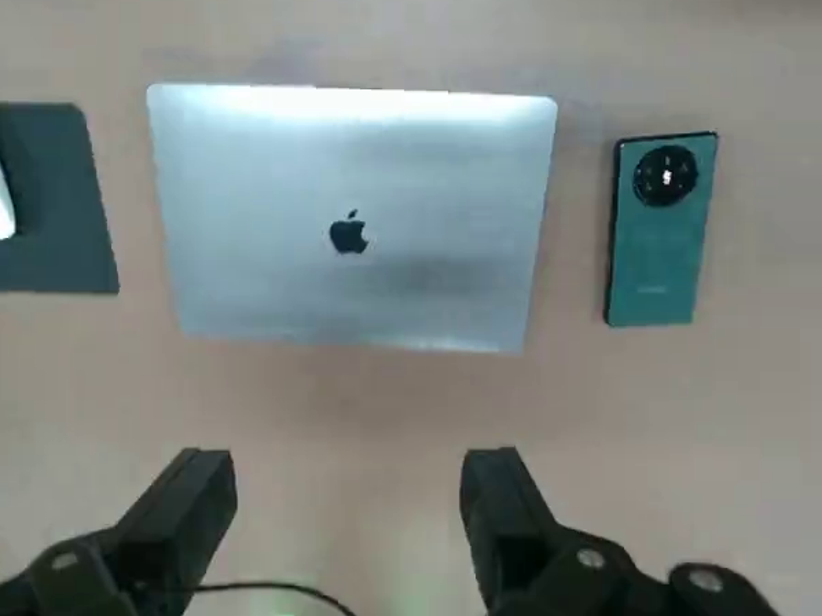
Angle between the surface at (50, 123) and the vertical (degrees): 89
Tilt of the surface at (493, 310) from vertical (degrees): 88
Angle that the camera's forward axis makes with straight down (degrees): 25
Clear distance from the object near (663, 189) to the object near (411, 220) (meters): 0.046
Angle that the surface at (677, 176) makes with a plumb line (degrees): 88
